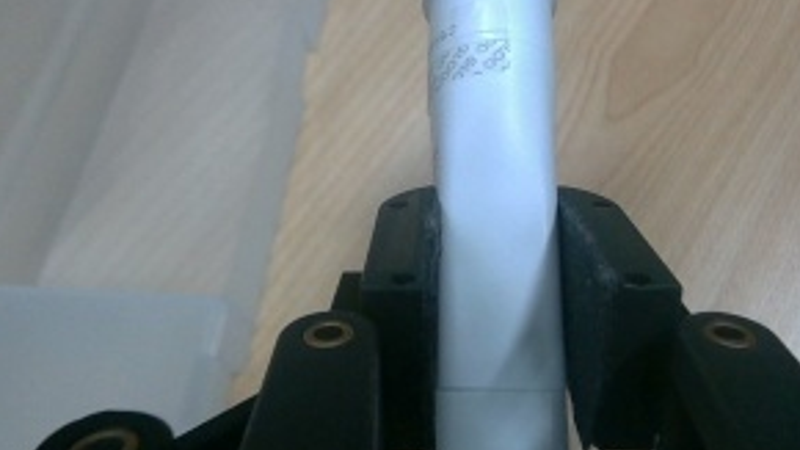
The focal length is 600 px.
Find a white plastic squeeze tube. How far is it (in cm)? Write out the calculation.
Location: (489, 167)
Edge pixels: (441, 216), (556, 212)
Apparent size = sqrt((556 - 441)**2 + (216 - 212)**2) = 115 px
True size ~ 2.0 cm
Distance from the camera = focal length * true size / apparent size = 600 * 2.0 / 115 = 10.4 cm
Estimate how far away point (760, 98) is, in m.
0.17
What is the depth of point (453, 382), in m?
0.09
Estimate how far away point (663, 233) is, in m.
0.16
